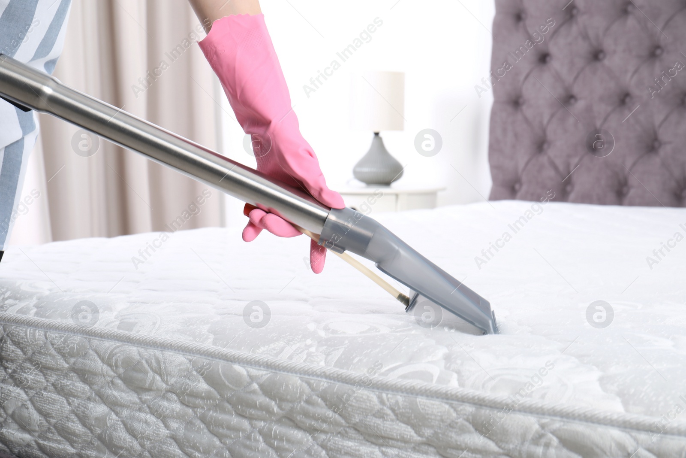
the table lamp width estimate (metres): 0.19
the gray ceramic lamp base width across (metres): 0.18
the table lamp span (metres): 0.42
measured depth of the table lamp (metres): 2.77
